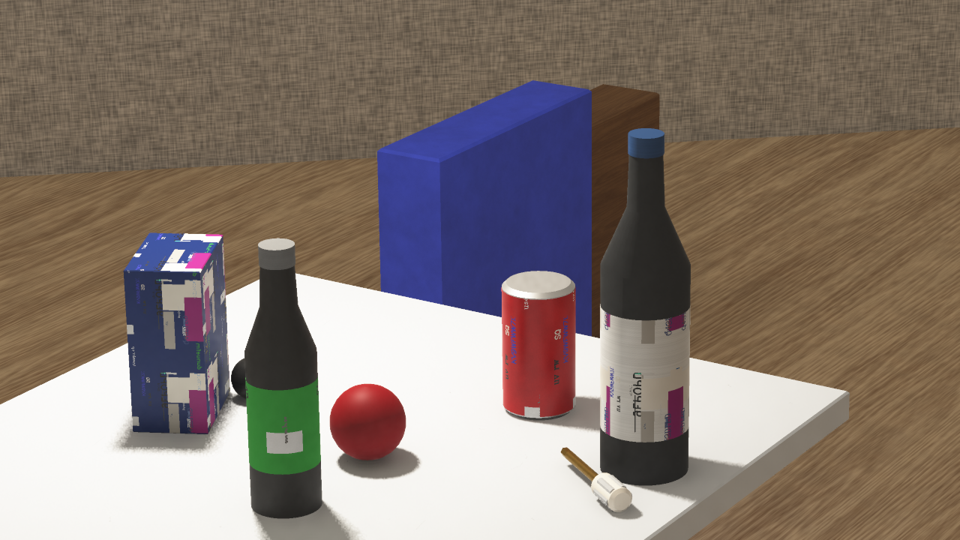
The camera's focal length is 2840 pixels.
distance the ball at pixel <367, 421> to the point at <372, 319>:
1.2 ft.
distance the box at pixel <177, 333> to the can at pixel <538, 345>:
1.0 ft.
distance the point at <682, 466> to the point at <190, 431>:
1.5 ft.
